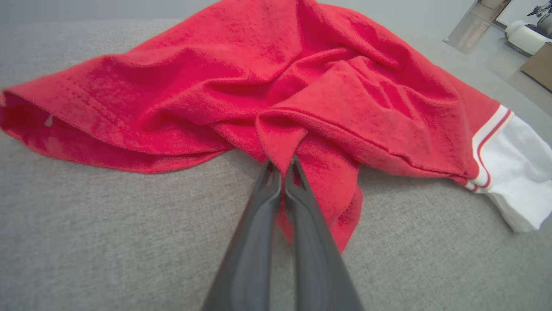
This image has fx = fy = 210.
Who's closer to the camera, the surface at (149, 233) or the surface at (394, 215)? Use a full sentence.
The surface at (149, 233) and the surface at (394, 215) differ in depth, and the closer of them is the surface at (149, 233).

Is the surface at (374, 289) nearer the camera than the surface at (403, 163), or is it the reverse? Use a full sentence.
From the camera's viewpoint, the closer of the surface at (374, 289) and the surface at (403, 163) is the surface at (374, 289).

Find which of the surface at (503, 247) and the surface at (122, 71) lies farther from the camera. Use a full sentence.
Measured from the camera, the farther of the surface at (503, 247) and the surface at (122, 71) is the surface at (503, 247).

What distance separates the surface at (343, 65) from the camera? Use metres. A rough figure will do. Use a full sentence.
Looking through the camera, the surface at (343, 65) is about 0.15 m away.

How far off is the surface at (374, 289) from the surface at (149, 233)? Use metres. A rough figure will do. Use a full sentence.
A string stretched from the surface at (149, 233) to the surface at (374, 289) would measure 0.12 m.

